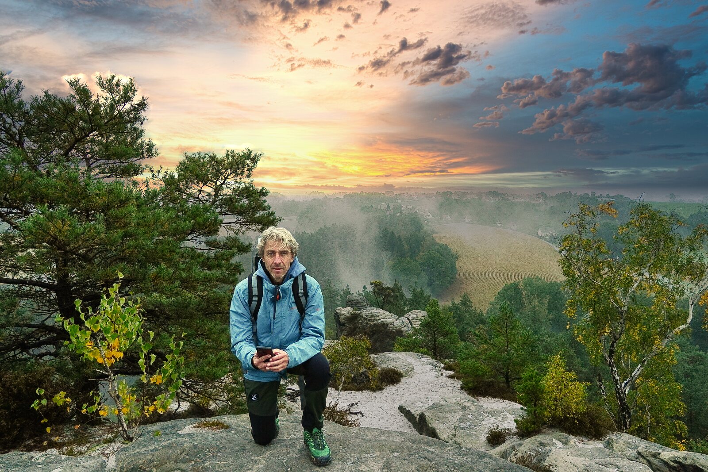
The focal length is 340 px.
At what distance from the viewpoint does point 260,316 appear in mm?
3613

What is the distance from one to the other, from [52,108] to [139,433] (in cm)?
817

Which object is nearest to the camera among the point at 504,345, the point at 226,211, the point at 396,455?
the point at 396,455

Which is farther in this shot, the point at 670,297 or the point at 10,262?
the point at 670,297

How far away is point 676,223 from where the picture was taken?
12.8 meters

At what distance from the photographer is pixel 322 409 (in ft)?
12.5

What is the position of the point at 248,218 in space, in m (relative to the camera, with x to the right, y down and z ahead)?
(-3.91, -0.64, 12.42)

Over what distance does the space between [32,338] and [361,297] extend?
34921 millimetres

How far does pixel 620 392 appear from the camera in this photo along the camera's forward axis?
12.9 m

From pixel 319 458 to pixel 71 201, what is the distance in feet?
22.9

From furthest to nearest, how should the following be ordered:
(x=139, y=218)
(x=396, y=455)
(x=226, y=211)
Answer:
(x=226, y=211) > (x=139, y=218) > (x=396, y=455)

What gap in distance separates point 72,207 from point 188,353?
4303 millimetres

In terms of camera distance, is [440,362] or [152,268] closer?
[152,268]

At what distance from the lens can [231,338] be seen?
350 centimetres

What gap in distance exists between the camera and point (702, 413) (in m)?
30.9

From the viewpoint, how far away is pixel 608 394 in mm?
17703

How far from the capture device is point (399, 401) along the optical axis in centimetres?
1579

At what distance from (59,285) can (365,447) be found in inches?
304

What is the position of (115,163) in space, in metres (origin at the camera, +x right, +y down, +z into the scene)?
(-6.97, -2.13, 9.84)

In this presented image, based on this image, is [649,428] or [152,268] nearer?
[152,268]

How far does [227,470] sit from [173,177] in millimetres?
9868

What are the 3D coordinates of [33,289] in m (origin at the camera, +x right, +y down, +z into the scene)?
(-7.82, 1.30, 8.23)

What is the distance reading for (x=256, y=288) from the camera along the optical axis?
3549 millimetres
